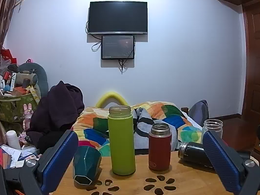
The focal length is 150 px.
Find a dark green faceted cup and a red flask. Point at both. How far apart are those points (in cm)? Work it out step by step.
Dark green faceted cup: at (86, 166), depth ≈ 29.9 cm
Red flask: at (160, 148), depth ≈ 35.8 cm
Difference in the image plane ≈ 18.0 cm
Depth difference = 35.8 − 29.9 = 5.9 cm
Total distance = √(difference in the image plane² + depth difference²) = √(18.0² + 5.9²) = 18.9 cm
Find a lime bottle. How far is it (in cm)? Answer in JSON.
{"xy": [122, 141], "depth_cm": 33.9}
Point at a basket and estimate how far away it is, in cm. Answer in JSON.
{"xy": [14, 106], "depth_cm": 123.2}
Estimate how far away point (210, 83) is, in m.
2.12
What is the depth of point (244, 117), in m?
2.18
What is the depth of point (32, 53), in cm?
161.8
